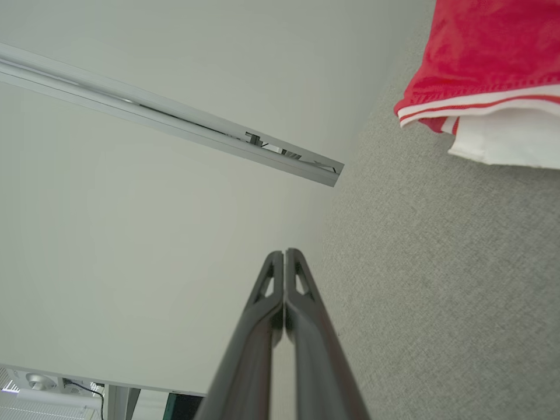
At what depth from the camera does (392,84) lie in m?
0.36

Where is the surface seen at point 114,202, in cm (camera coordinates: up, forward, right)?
(1.8, 70.2, -40.3)

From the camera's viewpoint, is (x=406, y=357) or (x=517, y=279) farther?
(x=406, y=357)

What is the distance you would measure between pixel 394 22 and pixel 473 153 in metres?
0.56

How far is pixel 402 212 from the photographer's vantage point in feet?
0.77

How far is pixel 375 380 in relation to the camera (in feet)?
0.65

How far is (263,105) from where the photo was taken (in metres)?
0.66

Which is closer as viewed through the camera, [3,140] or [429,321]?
[429,321]

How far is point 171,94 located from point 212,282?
494 mm

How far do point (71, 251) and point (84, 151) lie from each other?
0.880ft

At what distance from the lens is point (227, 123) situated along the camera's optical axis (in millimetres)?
668

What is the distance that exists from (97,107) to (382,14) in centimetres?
61.7

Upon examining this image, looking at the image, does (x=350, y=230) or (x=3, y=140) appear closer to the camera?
(x=350, y=230)

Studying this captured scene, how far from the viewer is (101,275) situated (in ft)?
2.51

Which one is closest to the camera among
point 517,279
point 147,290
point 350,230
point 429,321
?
point 517,279

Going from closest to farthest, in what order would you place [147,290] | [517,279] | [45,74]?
[517,279] < [45,74] < [147,290]

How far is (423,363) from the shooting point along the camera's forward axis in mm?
166

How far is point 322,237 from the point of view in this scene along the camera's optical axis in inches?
15.14

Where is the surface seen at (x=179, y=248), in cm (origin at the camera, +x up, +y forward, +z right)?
(-10.2, 76.8, -26.9)

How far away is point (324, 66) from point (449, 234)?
1.820 feet

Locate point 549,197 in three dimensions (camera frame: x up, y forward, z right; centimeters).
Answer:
(0.6, 13.4, 13.0)

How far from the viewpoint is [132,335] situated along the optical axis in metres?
0.85

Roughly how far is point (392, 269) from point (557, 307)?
110 mm
